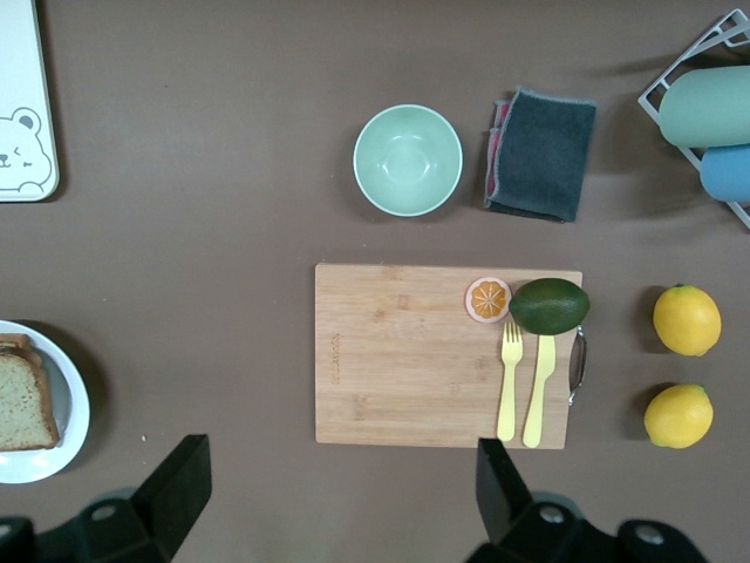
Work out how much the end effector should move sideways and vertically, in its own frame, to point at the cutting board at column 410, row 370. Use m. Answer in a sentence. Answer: Shift 0.057m to the right and 0.098m down.
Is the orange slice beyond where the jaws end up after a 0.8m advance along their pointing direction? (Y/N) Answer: N
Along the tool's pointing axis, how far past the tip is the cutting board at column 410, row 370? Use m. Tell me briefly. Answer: 0.406m or so.
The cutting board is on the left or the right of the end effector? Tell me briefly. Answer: Right.
